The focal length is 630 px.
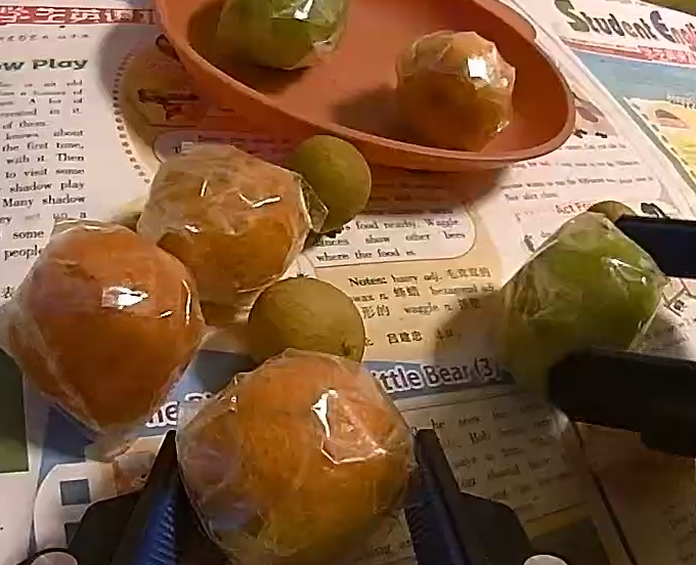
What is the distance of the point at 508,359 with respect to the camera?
0.164 metres

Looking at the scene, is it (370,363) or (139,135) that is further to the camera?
(139,135)

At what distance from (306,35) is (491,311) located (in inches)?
4.21

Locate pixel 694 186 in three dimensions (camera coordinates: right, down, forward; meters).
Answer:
(0.175, -0.048, 0.281)

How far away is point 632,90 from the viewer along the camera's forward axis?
32.7cm

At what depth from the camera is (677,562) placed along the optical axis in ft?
0.486

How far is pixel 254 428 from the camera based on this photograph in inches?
3.76

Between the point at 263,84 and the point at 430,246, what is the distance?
8.1 cm

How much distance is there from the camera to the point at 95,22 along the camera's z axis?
0.211 meters

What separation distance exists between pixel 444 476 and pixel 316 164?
0.300 feet

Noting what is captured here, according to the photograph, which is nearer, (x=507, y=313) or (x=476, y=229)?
(x=507, y=313)

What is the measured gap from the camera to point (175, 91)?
199mm

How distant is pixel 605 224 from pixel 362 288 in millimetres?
69

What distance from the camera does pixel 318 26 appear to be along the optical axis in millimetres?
198

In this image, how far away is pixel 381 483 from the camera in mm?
100

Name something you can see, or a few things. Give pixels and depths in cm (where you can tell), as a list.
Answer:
- wrapped orange (298, 466): 9.4 cm
- orange plate (348, 111)

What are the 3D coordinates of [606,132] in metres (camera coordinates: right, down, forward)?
(0.124, -0.071, 0.277)
